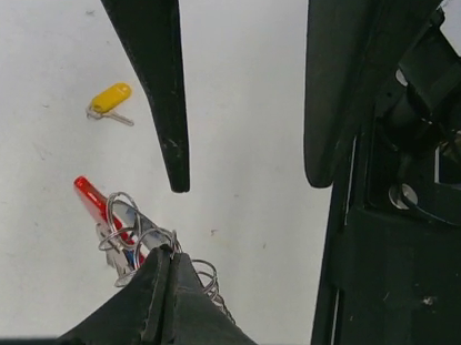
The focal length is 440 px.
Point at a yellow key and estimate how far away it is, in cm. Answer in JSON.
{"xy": [117, 93], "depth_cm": 47.2}
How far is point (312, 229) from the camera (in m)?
0.43
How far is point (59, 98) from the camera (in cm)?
46.9
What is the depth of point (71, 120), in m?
0.46
